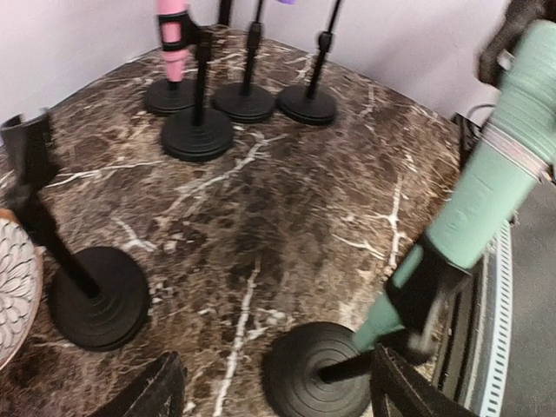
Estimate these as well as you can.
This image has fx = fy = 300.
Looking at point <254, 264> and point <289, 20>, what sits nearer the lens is point <254, 264>.
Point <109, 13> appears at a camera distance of 17.4 inches.
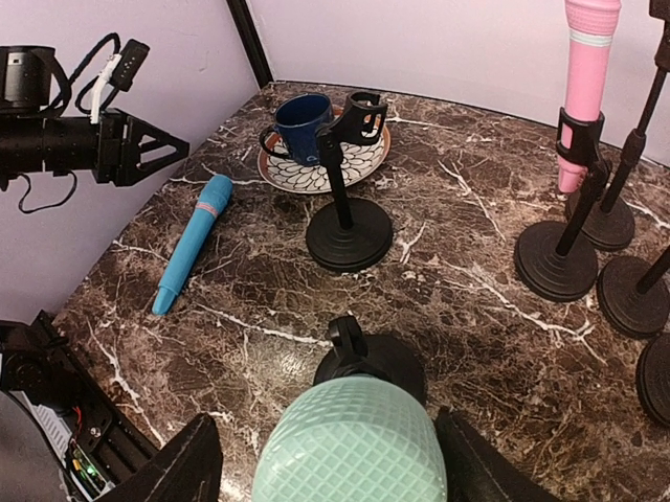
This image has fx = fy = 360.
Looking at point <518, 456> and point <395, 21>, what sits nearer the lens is point <518, 456>.
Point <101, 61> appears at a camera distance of 18.8 inches.
